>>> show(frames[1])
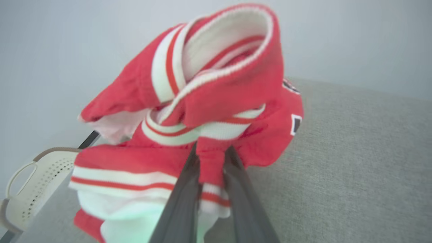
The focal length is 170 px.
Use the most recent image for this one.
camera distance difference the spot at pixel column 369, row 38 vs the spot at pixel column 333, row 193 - 6 inches
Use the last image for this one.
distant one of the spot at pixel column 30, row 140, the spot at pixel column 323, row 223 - The spot at pixel column 30, row 140
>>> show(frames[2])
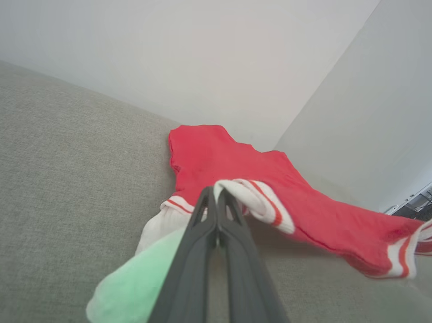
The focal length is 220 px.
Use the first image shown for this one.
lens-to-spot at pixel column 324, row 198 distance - 6 inches
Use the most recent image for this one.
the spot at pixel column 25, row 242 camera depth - 7 inches
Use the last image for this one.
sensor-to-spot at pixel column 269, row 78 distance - 25 inches
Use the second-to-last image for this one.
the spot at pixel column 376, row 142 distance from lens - 7 inches
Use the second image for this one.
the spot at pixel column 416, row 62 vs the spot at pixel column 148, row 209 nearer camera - The spot at pixel column 148, row 209
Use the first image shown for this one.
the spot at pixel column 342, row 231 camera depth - 5 inches
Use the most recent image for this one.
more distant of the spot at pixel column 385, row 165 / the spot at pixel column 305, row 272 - The spot at pixel column 385, row 165
